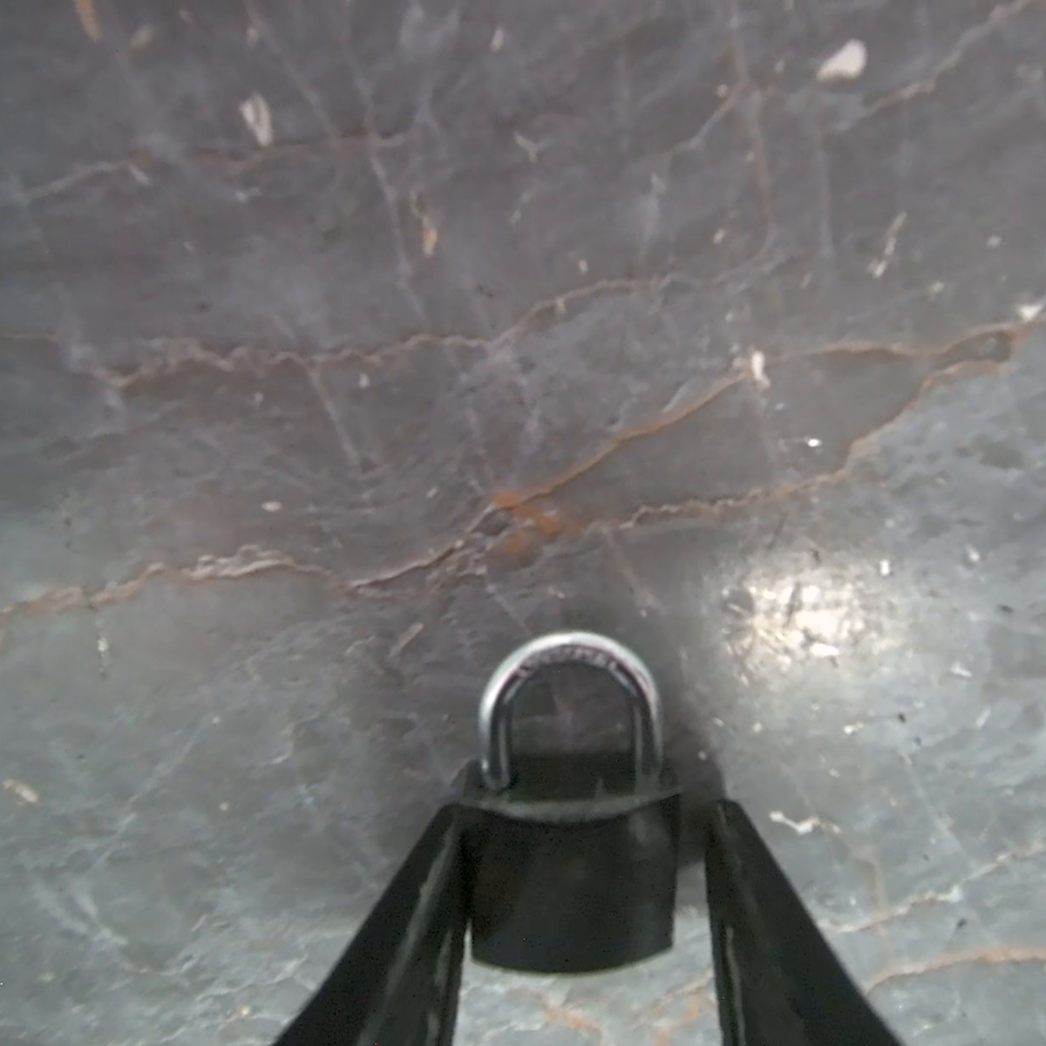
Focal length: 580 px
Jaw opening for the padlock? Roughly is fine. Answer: The real width of the padlock is roughly 3cm.
